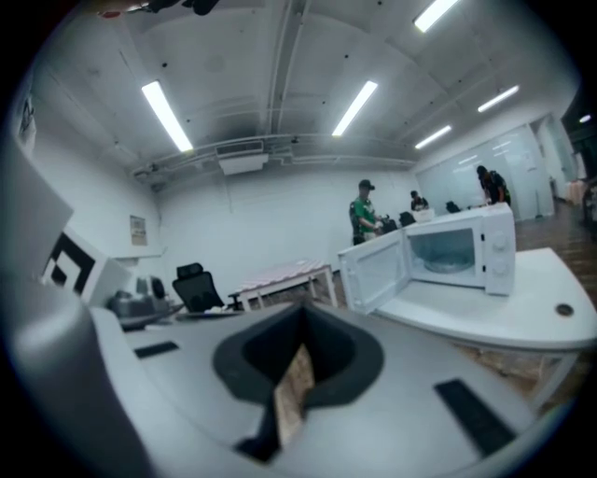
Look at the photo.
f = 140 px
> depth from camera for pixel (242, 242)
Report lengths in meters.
2.96 meters
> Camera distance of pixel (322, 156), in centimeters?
303 centimeters
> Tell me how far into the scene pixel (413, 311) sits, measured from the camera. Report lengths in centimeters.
36 centimeters
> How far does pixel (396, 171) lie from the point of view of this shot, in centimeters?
442 centimeters
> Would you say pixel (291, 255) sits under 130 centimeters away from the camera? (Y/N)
N
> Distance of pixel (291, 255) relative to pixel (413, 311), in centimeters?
289 centimeters
